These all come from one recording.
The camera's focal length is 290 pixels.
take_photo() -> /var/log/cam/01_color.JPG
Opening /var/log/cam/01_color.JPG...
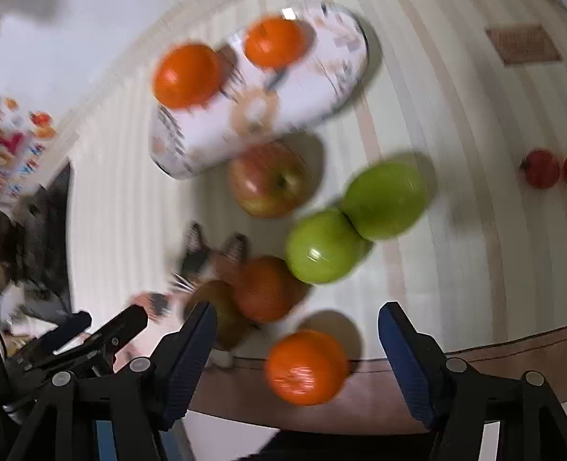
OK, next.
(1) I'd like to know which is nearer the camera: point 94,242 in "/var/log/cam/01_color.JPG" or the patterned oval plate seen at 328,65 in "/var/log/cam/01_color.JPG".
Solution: the patterned oval plate seen at 328,65 in "/var/log/cam/01_color.JPG"
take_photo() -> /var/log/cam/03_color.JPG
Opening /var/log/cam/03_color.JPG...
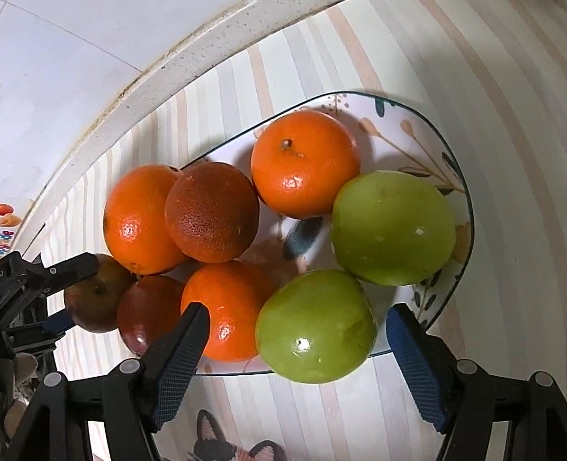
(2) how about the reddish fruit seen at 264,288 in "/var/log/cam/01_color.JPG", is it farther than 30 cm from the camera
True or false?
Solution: false
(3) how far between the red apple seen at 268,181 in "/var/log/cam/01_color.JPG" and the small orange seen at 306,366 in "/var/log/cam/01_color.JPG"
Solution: 13.6 cm
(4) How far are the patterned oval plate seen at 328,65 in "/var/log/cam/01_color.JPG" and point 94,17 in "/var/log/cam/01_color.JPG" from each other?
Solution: 38.0 cm
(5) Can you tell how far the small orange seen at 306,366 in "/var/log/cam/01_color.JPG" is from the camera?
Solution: 19.5 cm
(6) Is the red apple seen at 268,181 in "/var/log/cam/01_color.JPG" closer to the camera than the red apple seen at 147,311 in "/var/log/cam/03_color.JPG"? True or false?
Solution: false
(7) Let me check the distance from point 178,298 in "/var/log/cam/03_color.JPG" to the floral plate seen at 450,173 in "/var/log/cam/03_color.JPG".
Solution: 17.9 cm
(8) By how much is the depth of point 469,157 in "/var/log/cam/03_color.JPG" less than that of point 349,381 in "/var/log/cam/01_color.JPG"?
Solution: 7.2 cm
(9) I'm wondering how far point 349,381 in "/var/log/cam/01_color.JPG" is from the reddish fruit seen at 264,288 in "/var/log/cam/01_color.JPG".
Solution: 11.0 cm
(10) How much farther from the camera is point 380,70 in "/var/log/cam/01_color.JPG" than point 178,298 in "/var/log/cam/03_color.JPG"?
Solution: 4.7 cm
